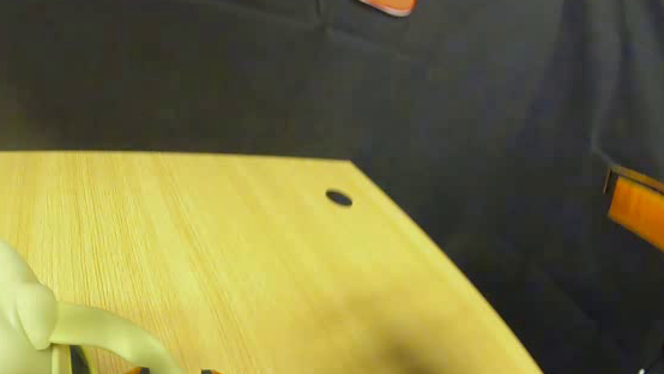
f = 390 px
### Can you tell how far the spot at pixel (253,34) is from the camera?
Maybe 517 mm.

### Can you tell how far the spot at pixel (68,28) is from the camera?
Maybe 369 mm.

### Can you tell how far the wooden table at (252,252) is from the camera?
Maybe 547 mm.

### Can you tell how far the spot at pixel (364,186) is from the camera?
Maybe 864 mm.

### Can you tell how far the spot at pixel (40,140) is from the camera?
Maybe 457 mm.

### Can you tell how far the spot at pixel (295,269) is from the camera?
Maybe 555 mm.

